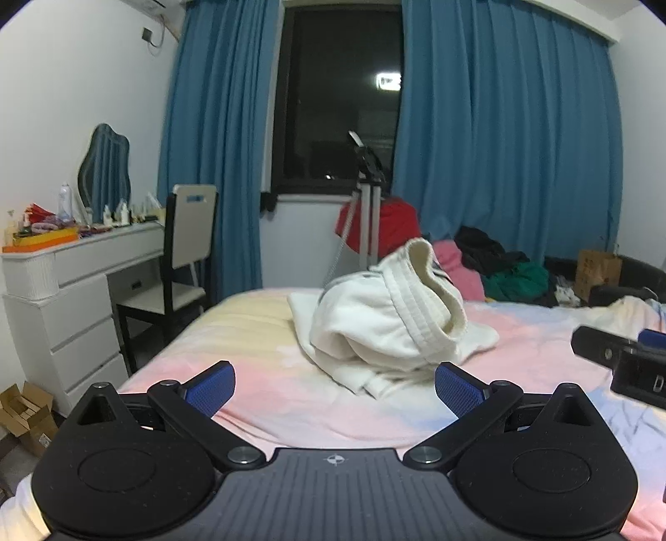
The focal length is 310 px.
Can you tell how far the ribbed waistband @ (x=415, y=309) is from the camera? A rough figure will do. Tell me briefly.
The ribbed waistband @ (x=415, y=309) is at a depth of 0.5 metres.
I want to know how far the pastel bed sheet @ (x=257, y=333) is from the camera. A rough figure will do. Use a full sentence.
The estimated depth of the pastel bed sheet @ (x=257, y=333) from the camera is 0.6 metres.
ok so the point at (x=507, y=239) and the point at (x=403, y=223), which one is further away from the camera in this shot
Use a full sentence.
Measured from the camera, the farther of the point at (x=507, y=239) and the point at (x=403, y=223) is the point at (x=507, y=239).
Can you tell how far the point at (x=524, y=165) is from the camera? A rough figure will do. Tell me briefly.
The point at (x=524, y=165) is at a depth of 1.6 metres.
Give the depth of the point at (x=158, y=285) relative to the camera. A rough figure will do. Use a full sentence.
In this image, the depth of the point at (x=158, y=285) is roughly 1.7 metres.
